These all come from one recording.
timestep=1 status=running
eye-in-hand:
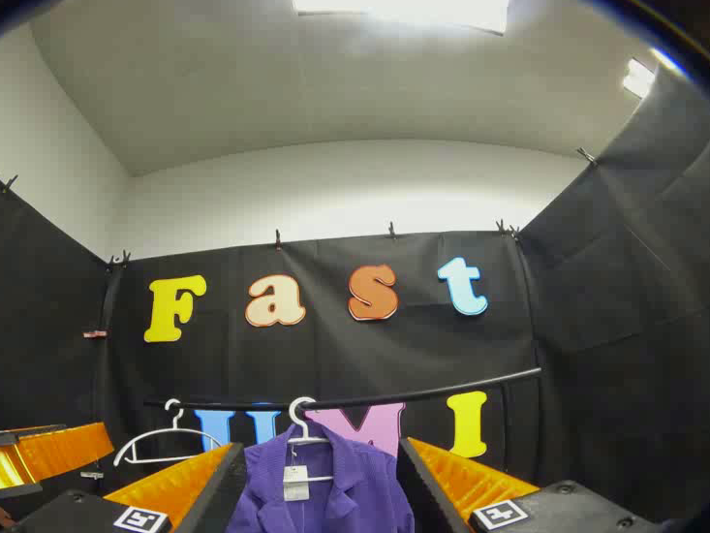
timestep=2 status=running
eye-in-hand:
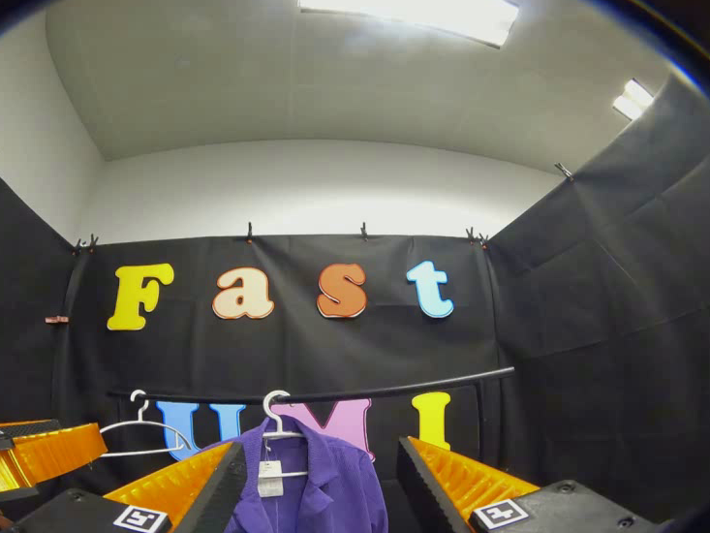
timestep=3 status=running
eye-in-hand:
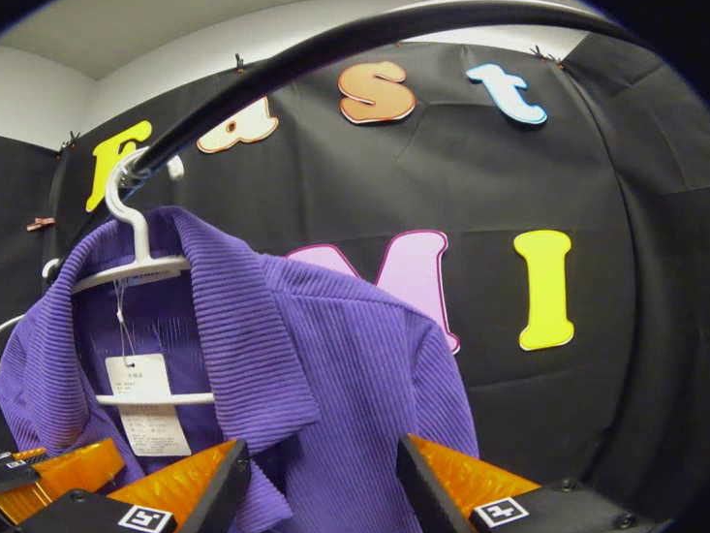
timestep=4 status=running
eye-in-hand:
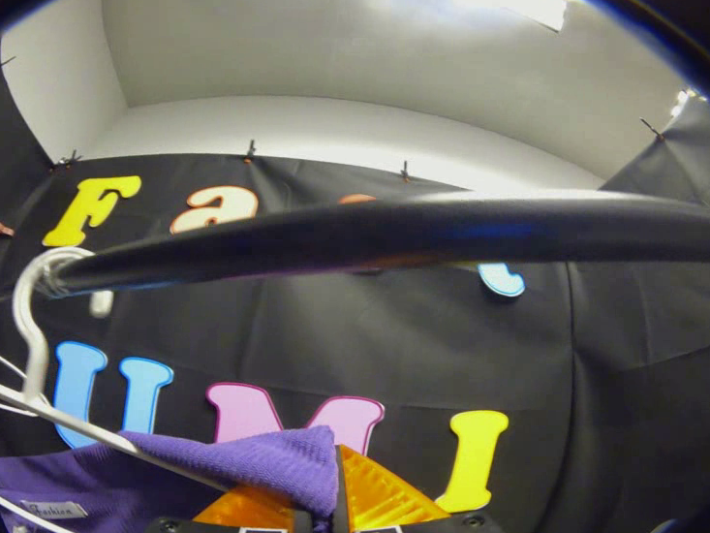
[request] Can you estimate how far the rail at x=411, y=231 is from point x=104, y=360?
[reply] Straight line: 2.3 feet.
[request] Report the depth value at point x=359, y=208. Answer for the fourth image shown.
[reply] 0.2 feet from the camera.
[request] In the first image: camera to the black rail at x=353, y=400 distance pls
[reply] Maybe 1.6 feet.
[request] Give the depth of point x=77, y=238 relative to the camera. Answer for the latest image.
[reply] Maybe 1.9 feet.
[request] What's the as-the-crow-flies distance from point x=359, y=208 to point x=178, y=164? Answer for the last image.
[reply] Roughly 3.3 feet.
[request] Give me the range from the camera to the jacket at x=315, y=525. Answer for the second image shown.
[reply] 1.2 feet, roughly.
